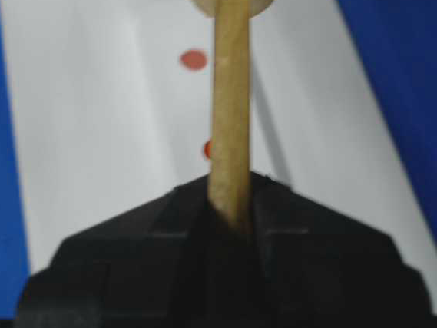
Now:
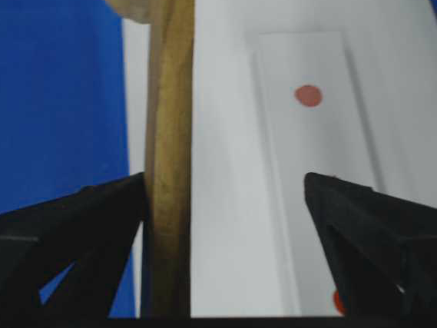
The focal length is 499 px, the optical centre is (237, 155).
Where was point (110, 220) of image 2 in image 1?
on the gripper
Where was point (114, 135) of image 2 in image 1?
[9, 128]
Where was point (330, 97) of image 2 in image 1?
hidden
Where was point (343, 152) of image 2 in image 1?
hidden
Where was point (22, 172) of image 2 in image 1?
out of view
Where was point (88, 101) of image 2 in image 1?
out of view
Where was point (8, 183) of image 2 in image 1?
out of view
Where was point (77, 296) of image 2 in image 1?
on the gripper
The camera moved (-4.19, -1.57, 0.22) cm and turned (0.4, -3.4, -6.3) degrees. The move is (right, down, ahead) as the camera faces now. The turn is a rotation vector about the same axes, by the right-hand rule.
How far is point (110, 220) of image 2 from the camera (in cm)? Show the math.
Same point in image 1: it moves with the camera, so can't triangulate
Depth ≈ 11.5 cm
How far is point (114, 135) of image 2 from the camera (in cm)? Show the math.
Same point in image 1: (9, 128)
Lens distortion: small
Corrected for the turn = (9, 128) rotated by (-0.4, 3.4, 6.3) degrees = (48, 109)
Parallax in x = 48 − 114 = -66 px
Pixels from centre = 48 − 237 = -189 px
Depth = (focal length × move right − pixels from centre × move ahead) ÷ parallax = (499 × (-4.19) − (-189) × 0.22) ÷ (-66) = (-2090.81 − (-41.58)) ÷ (-66) = -2049.23 ÷ (-66) = 31.0 cm
